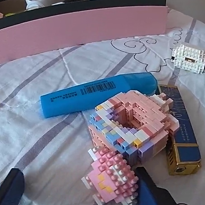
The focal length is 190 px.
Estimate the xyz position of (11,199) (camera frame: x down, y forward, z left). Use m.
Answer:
(0.051, 0.083, 0.047)

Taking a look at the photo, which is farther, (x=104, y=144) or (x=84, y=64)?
(x=84, y=64)

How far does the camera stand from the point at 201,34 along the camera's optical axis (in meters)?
0.284

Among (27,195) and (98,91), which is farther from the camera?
(98,91)

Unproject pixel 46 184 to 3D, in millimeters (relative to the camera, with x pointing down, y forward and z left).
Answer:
(51, 109, 35)

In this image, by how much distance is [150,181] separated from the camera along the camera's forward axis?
9.6 cm

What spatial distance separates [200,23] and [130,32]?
18.0 cm

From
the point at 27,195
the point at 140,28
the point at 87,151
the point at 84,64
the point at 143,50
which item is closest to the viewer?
the point at 27,195

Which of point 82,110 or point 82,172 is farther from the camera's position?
point 82,110

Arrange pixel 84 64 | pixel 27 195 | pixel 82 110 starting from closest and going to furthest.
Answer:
pixel 27 195, pixel 82 110, pixel 84 64

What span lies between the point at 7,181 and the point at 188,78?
0.191 metres

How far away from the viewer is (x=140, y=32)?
26.4 cm

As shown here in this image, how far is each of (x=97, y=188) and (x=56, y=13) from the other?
0.650ft

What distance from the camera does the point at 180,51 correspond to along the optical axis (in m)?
0.196

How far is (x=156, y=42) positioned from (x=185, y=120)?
15.1 cm

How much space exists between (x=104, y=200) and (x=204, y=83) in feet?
0.521

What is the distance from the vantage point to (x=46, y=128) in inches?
5.61

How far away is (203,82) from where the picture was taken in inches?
7.38

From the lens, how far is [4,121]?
14.7cm

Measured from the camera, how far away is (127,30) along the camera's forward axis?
256 mm

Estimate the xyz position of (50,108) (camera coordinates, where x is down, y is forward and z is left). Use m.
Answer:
(0.004, 0.148, 0.041)

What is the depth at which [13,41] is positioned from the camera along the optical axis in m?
0.211

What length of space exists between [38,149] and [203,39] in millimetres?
286
